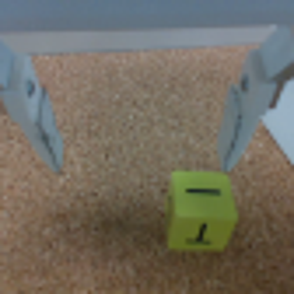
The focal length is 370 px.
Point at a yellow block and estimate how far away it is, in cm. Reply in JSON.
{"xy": [201, 211], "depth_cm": 20.2}
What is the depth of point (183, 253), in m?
0.222
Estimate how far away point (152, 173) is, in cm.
26.8
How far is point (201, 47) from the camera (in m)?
0.411
